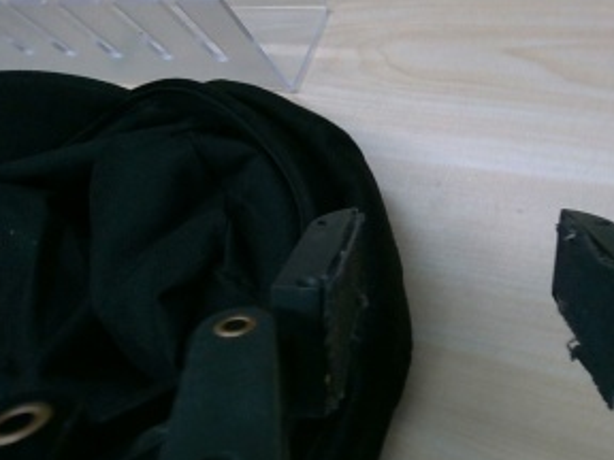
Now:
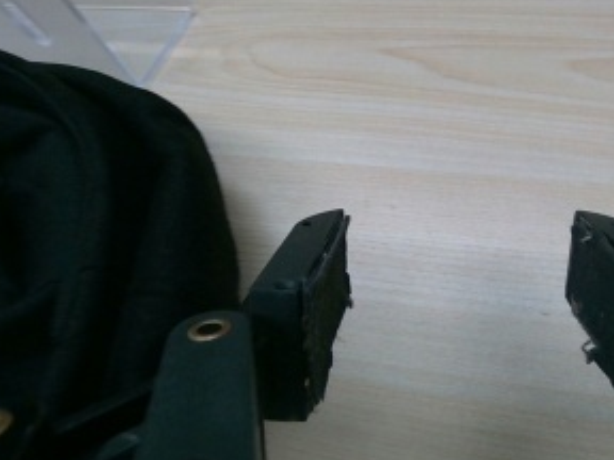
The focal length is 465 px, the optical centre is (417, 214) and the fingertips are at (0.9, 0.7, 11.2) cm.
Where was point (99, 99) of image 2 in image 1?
[287, 128]
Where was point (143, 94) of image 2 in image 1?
[317, 121]
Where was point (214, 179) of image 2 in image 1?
[376, 189]
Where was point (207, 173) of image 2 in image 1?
[372, 185]
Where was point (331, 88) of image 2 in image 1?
[459, 91]
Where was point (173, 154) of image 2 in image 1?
[353, 184]
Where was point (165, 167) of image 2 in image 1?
[348, 194]
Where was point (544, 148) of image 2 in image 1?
out of view
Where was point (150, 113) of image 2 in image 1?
[327, 143]
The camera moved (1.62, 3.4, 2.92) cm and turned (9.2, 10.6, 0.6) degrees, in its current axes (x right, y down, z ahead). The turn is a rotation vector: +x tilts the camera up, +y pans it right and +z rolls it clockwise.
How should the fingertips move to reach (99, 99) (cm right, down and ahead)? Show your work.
Match in image 1: (287, 128)
Lens distortion: small
Corrected for the turn = (287, 128) rotated by (-9.2, -10.6, -0.6) degrees = (190, 202)
Disparity in y = 202 - 99 = 103 px
Pixels from centre = 202 - 214 = -12 px
Depth = (focal length · move down - pixels from centre · move ahead) / disparity = (465 · 3.4 - (-12) · 2.92) / 103 = (1581 - (-35.04)) / 103 = 1616.04 / 103 = 15.7 cm
Right of the camera ≈ -10.9 cm
Down from the camera ≈ -4.0 cm
From the fingertips = (right, down, depth) - fingertips = (-10.9, -4.0, 15.7) - (0.9, 0.7, 11.2) = (-11.8, -4.7, 4.5) cm
Between the fingers? no
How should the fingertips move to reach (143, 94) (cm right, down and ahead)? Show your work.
Match in image 1: (317, 121)
Lens distortion: small
Corrected for the turn = (317, 121) rotated by (-9.2, -10.6, -0.6) degrees = (224, 195)
Disparity in y = 195 - 94 = 101 px
Pixels from centre = 195 - 214 = -19 px
Depth = (focal length · move down - pixels from centre · move ahead) / disparity = (465 · 3.4 - (-19) · 2.92) / 101 = (1581 - (-55.48)) / 101 = 1636.48 / 101 = 16.2 cm
Right of the camera = (x - centre x) · depth / focal length = (143 - 417) · 16.2 / 465 = -9.5 cm
Down from the camera = (y - centre y) · depth / focal length = (94 - 214) · 16.2 / 465 = -4.2 cm
From the fingertips = (right, down, depth) - fingertips = (-9.5, -4.2, 16.2) - (0.9, 0.7, 11.2) = (-10.4, -4.9, 5.0) cm
Between the fingers? no
